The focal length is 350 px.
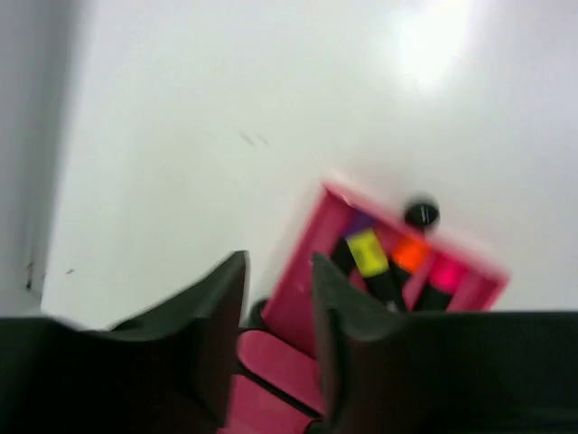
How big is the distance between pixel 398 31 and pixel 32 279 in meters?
0.563

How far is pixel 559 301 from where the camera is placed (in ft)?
1.039

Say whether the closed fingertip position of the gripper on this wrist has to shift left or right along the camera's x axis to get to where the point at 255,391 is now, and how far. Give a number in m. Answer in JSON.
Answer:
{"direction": "left", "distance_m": 0.022}

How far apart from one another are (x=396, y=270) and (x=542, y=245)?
12.8 centimetres

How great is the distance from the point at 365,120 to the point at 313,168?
6.6 cm

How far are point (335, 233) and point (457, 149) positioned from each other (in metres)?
0.135

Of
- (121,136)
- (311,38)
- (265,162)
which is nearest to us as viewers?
(311,38)

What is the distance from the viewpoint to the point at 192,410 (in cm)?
7.3

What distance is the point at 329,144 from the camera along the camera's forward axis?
0.340m

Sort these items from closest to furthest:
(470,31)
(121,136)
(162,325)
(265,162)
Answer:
(162,325)
(470,31)
(265,162)
(121,136)

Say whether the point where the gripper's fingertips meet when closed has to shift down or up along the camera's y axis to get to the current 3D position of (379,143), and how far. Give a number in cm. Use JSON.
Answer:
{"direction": "up", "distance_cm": 8.7}

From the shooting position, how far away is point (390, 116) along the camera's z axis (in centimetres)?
31.9

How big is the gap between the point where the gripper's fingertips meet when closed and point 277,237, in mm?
229

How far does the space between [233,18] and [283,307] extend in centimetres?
29.3

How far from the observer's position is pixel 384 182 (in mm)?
335

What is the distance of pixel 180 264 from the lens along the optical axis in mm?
421

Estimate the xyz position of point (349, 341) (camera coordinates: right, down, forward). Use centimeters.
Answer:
(0.9, 2.0, 5.6)

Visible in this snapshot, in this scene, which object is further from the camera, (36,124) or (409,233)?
(36,124)

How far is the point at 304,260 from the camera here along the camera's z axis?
36.1 cm

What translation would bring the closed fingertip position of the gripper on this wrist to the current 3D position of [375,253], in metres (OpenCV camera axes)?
(0.081, 0.014, 0.167)

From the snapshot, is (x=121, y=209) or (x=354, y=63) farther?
(x=121, y=209)

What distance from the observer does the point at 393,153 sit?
0.326 metres

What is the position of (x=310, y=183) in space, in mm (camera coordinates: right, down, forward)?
(18, -33, 355)

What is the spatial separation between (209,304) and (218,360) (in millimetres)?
18

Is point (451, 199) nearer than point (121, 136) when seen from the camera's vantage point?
Yes

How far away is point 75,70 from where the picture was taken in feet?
1.312

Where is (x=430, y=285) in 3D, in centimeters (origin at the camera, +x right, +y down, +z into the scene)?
(12.7, 6.3, 32.6)
